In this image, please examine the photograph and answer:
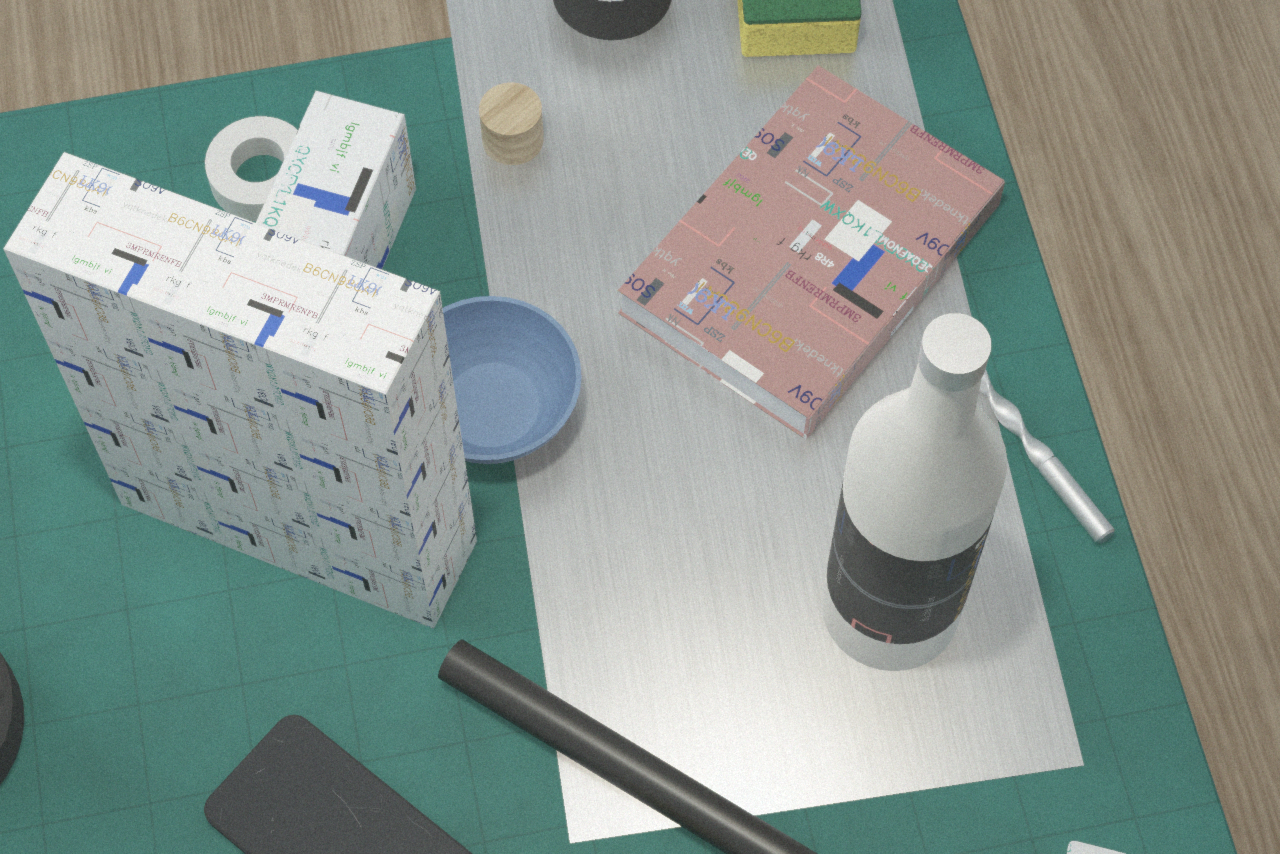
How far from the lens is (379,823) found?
4.071 ft

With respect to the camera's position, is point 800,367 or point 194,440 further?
point 800,367

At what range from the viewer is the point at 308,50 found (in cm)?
259.2

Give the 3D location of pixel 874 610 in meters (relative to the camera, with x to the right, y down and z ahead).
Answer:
(0.120, 0.094, 1.221)

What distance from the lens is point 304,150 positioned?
1.34 meters

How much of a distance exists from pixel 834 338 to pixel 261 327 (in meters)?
0.40

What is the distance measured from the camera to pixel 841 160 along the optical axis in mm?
1402

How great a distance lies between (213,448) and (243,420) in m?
0.06

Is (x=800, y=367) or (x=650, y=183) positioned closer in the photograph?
(x=800, y=367)

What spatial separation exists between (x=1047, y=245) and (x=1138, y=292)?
106 mm

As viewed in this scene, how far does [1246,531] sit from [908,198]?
3.509 feet

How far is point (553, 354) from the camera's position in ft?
4.43

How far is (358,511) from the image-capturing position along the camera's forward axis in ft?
3.90

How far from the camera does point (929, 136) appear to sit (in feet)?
4.62

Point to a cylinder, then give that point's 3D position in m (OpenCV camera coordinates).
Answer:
[511,123], at (-0.076, -0.180, 1.407)

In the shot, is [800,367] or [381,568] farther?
[800,367]

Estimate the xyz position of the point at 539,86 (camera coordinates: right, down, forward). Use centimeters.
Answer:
(-6.2, -20.9, 145.8)

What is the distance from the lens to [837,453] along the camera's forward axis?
1346 millimetres
